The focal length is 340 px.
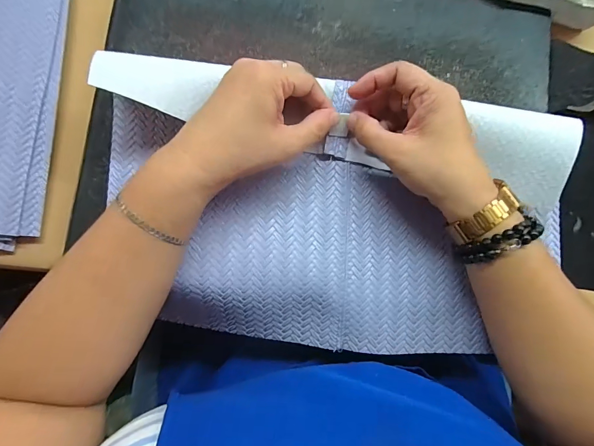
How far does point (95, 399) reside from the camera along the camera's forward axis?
0.840 ft

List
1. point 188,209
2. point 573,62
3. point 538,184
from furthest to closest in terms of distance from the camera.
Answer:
1. point 573,62
2. point 538,184
3. point 188,209

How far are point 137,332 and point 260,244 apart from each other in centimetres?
11.2

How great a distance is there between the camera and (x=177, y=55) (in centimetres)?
30.2

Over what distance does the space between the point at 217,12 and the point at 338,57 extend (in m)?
0.114

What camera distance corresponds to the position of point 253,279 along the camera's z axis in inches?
11.26

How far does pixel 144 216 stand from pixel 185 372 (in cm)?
22.1

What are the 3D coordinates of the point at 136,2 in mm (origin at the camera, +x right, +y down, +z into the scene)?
(-141, -194, 309)

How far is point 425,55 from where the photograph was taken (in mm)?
315

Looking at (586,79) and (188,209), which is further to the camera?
(586,79)

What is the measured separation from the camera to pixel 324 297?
29.1 centimetres

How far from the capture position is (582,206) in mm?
324

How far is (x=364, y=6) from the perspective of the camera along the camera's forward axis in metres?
0.320

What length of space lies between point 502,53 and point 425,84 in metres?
0.139

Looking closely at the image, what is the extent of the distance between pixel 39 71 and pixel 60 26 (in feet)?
0.150

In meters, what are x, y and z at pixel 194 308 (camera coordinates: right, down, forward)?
(-0.091, 0.076, 0.311)

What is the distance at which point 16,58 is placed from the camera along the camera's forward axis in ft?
0.995

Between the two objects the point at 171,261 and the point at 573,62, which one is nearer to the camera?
the point at 171,261

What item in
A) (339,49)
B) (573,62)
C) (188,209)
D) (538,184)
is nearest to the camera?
(188,209)

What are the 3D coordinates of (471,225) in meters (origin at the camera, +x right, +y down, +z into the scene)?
(0.126, 0.002, 0.242)

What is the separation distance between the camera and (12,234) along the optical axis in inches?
11.38

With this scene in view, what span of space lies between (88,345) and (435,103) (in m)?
0.289

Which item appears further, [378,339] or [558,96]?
[558,96]
